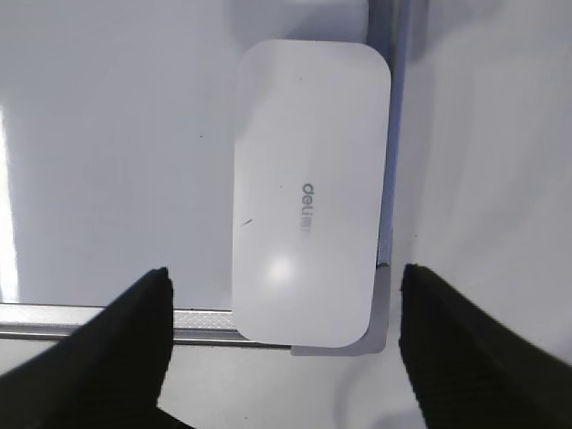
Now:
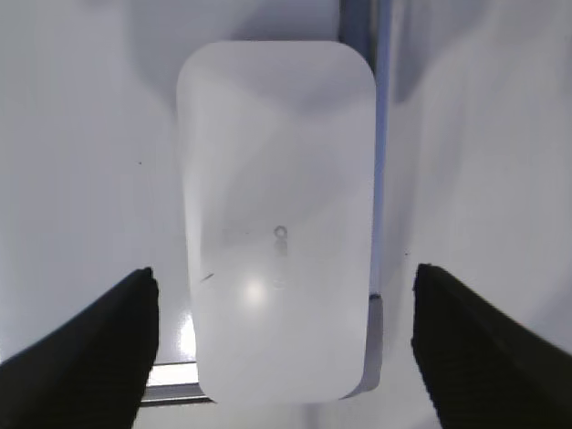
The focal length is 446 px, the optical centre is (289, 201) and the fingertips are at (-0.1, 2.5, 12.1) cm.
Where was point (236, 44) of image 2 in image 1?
[285, 42]
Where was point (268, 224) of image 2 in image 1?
[298, 180]
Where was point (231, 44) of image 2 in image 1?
[281, 42]
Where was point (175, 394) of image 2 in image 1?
[220, 337]
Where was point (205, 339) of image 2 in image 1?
[242, 275]
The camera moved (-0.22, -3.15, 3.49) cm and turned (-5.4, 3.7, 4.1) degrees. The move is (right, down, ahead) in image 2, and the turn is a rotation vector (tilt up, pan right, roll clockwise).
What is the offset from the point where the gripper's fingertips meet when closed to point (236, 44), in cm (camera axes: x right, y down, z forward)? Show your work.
Same point in image 1: (285, 42)
Lens distortion: small
Corrected for the turn = (285, 42) rotated by (5.4, -3.7, -4.1) degrees = (242, -6)
Shift in y = -6 - 44 = -50 px
Pixels from centre = -6 - 201 = -207 px
Depth = (focal length × move down - pixels from centre × move ahead) / shift = (446 × (-3.15) - (-207) × 3.49) / (-50) = (-1404.9 - (-722.43)) / (-50) = -682.47 / (-50) = 13.6 cm
Right of the camera = (x - centre x) × depth / focal length = (236 - 289) × 13.6 / 446 = -1.6 cm
Down from the camera = (y - centre y) × depth / focal length = (44 - 201) × 13.6 / 446 = -4.8 cm
From the fingertips = (right, down, depth) - fingertips = (-1.6, -4.8, 13.6) - (-0.1, 2.5, 12.1) = (-1.5, -7.3, 1.5) cm
Between the fingers? no
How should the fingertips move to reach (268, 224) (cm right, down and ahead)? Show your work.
Same point in image 1: (298, 180)
Lens distortion: small
Corrected for the turn = (298, 180) rotated by (5.4, -3.7, -4.1) degrees = (266, 138)
Shift in y = 138 - 224 = -86 px
Pixels from centre = 138 - 201 = -63 px
Depth = (focal length × move down - pixels from centre × move ahead) / shift = (446 × (-3.15) - (-63) × 3.49) / (-86) = (-1404.9 - (-219.87)) / (-86) = -1185.03 / (-86) = 13.8 cm
Right of the camera = (x - centre x) × depth / focal length = (268 - 289) × 13.8 / 446 = -0.6 cm
Down from the camera = (y - centre y) × depth / focal length = (224 - 201) × 13.8 / 446 = 0.7 cm
From the fingertips = (right, down, depth) - fingertips = (-0.6, 0.7, 13.8) - (-0.1, 2.5, 12.1) = (-0.5, -1.8, 1.7) cm
Between the fingers? no
